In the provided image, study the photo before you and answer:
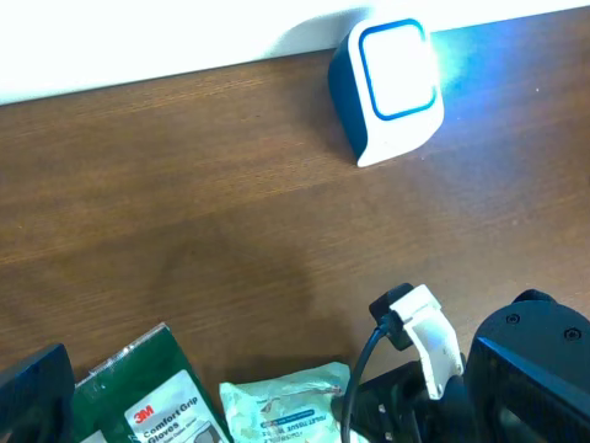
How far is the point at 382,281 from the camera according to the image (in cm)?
41.5

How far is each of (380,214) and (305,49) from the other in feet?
0.654

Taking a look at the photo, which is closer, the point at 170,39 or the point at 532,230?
the point at 170,39

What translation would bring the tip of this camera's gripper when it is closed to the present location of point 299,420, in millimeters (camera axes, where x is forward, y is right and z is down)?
(239, 10, 133)

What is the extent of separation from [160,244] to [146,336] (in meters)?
0.084

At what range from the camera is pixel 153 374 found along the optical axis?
0.337 meters

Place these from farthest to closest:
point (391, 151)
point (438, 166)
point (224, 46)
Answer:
point (438, 166), point (391, 151), point (224, 46)

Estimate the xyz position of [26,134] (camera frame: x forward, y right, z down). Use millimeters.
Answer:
(357, -251, -81)

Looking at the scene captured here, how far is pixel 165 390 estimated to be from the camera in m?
0.335

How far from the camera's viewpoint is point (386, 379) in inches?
12.03

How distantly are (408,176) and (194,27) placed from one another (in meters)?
0.266

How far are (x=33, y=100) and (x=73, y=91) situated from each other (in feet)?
0.119

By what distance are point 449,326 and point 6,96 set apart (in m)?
0.426

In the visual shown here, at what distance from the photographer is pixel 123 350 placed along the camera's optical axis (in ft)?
1.111

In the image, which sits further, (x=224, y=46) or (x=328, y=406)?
(x=224, y=46)

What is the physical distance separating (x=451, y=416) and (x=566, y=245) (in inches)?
12.61

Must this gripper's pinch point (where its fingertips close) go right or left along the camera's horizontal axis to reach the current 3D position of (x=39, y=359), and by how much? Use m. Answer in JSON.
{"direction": "left", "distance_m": 0.047}

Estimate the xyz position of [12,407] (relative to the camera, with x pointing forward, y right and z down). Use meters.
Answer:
(0.071, -0.053, 0.035)

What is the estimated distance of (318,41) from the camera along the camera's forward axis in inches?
17.11

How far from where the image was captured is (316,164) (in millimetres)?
423

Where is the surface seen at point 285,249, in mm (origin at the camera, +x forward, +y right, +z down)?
(396, -10, 27)

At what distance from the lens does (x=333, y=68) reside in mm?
416

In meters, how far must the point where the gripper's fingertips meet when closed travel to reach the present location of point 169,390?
0.284

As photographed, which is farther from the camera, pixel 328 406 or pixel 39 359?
pixel 328 406

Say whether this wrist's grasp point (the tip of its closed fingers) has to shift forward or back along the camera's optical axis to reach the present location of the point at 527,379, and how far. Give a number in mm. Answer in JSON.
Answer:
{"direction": "back", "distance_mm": 19}

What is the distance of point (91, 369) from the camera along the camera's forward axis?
33.0cm

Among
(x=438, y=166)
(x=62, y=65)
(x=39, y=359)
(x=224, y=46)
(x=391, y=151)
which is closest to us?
(x=39, y=359)
